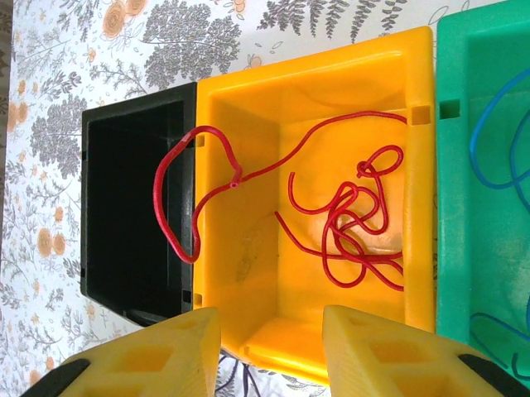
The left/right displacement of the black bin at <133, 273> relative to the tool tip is 114 mm left.
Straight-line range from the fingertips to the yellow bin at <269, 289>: 140 mm.
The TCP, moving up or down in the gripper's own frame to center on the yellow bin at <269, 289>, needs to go 85 mm down.
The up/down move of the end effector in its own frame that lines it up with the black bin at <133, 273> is 102 mm down.
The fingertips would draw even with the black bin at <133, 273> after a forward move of 153 mm.
